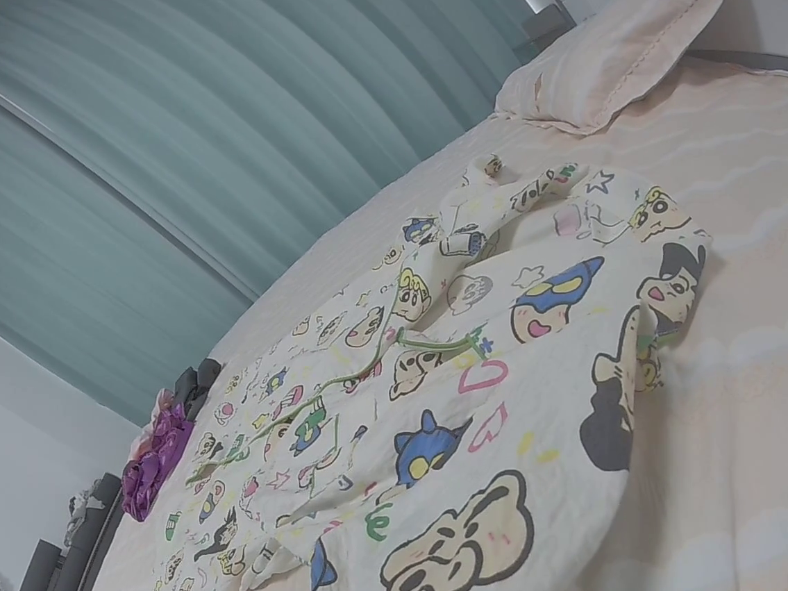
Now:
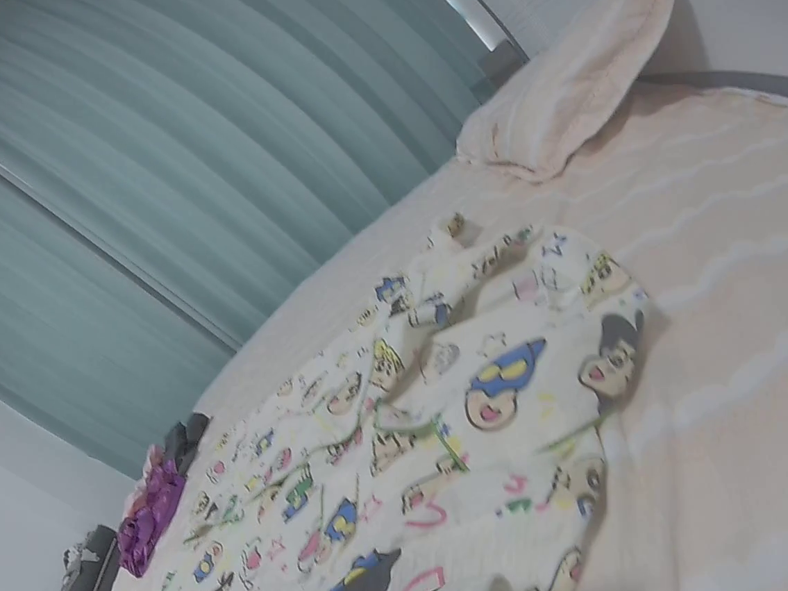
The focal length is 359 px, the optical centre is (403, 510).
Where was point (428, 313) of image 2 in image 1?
[460, 242]
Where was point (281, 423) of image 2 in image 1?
[295, 362]
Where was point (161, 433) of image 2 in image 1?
[172, 380]
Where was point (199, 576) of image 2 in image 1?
[202, 516]
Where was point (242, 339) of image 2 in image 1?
[261, 290]
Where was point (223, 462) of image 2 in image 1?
[232, 403]
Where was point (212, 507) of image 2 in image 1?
[217, 447]
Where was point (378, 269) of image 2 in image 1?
[407, 213]
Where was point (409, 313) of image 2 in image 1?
[440, 242]
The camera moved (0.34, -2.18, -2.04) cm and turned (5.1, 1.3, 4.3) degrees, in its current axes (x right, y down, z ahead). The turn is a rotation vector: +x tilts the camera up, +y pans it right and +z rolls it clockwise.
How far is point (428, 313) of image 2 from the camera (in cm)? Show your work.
Match in image 1: (460, 242)
Lens distortion: too large to triangulate
Depth ~ 25.8 cm
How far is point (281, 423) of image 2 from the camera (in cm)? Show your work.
Match in image 1: (295, 362)
Lens distortion: too large to triangulate
Depth ~ 44.8 cm
